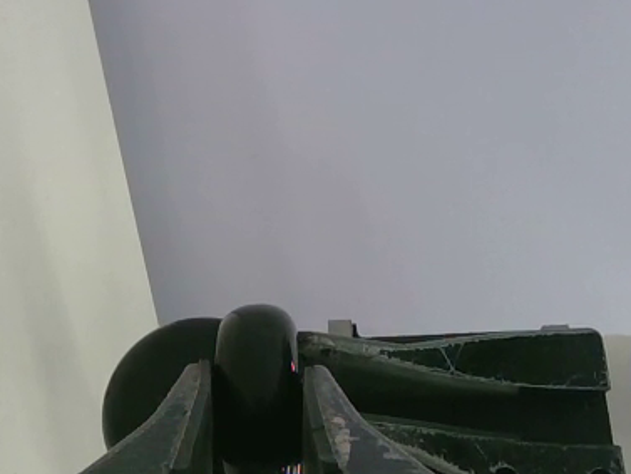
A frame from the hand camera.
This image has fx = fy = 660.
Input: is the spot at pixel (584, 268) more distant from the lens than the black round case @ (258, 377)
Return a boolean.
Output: true
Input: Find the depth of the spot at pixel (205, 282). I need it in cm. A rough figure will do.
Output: 79 cm
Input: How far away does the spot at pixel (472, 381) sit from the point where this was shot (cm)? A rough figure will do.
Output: 20 cm
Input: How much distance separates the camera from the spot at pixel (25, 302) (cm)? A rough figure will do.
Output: 44 cm
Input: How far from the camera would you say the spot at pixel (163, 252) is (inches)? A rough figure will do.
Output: 31 in
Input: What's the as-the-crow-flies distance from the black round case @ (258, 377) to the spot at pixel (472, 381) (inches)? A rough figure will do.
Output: 3 in
